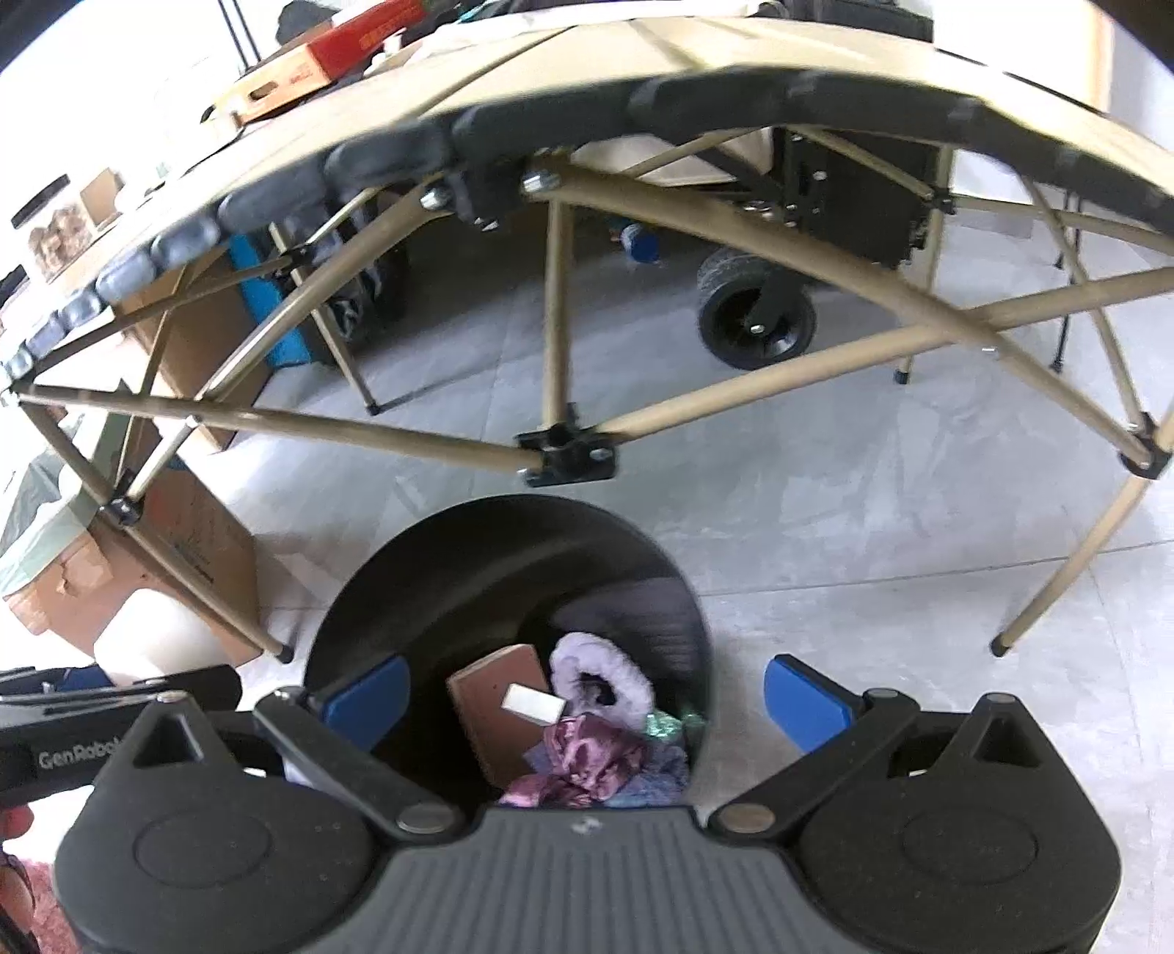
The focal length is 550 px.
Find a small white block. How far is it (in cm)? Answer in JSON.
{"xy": [532, 704], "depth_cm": 39.1}
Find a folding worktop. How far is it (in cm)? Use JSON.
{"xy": [734, 110], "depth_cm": 7.2}
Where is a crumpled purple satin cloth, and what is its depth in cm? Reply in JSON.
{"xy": [580, 759], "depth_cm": 36.3}
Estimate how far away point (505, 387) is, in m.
0.81
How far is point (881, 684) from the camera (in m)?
0.47
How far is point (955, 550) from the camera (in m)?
0.54
